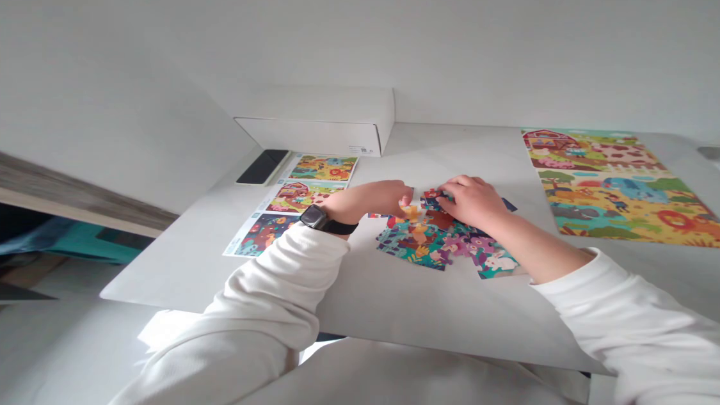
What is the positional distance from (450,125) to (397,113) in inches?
7.44

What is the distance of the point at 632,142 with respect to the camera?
1.399 feet

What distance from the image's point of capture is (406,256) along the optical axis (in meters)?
0.357

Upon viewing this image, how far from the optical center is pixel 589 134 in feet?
1.556

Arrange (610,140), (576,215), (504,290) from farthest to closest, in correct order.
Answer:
(610,140), (576,215), (504,290)

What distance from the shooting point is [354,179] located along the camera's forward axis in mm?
513

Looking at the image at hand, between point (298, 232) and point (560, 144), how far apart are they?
0.715 m

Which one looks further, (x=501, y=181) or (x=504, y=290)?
(x=501, y=181)

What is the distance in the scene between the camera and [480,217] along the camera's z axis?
11.39 inches

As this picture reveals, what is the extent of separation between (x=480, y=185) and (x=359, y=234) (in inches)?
10.10

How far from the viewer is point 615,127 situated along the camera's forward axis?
1.971 feet

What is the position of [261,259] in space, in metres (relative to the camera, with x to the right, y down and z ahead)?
(-0.124, 0.098, 0.293)

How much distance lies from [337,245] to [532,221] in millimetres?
384

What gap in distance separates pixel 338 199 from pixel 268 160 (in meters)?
0.483

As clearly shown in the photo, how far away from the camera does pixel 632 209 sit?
32.2 centimetres

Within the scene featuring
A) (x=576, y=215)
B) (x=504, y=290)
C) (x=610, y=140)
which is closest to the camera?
(x=504, y=290)

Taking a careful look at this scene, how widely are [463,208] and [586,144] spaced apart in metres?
0.535

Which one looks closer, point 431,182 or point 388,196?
point 388,196

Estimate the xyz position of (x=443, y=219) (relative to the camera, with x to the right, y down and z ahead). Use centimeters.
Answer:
(16.8, 4.6, 38.3)

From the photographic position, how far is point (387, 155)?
21.65 inches

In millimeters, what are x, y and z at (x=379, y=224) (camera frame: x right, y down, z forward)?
(42, 58, 411)

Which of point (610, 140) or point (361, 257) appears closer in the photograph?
point (361, 257)

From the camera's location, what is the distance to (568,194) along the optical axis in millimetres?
368
